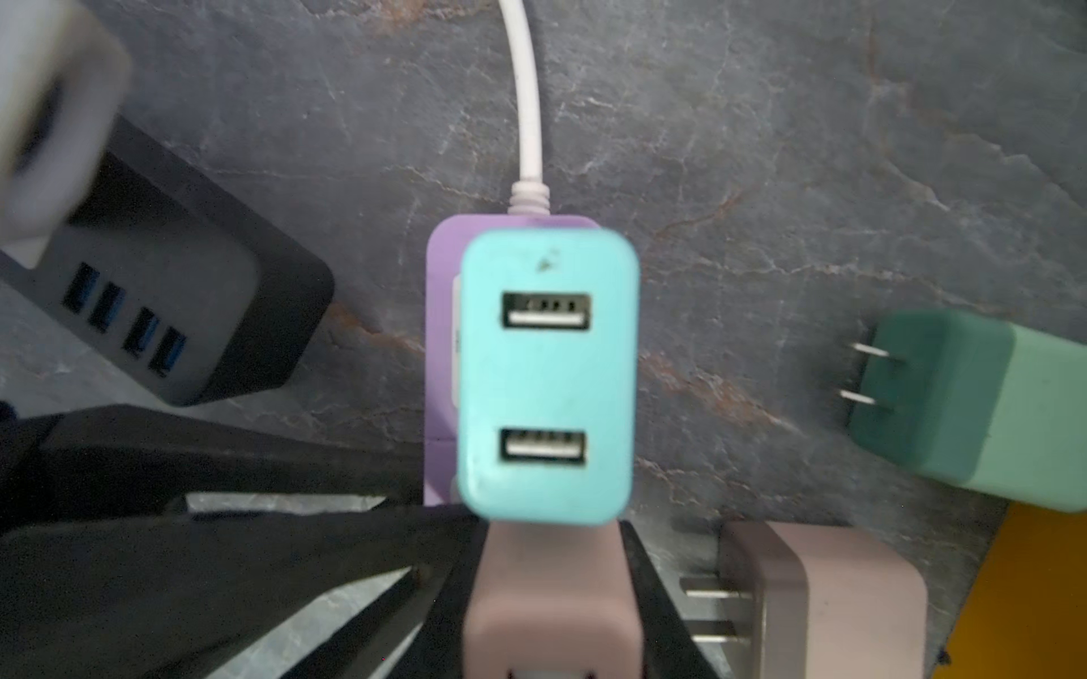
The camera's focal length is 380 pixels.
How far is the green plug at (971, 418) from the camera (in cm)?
8.9
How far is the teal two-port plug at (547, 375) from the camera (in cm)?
5.4
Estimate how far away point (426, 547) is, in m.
0.088
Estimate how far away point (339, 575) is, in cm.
7.3
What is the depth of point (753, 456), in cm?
12.6
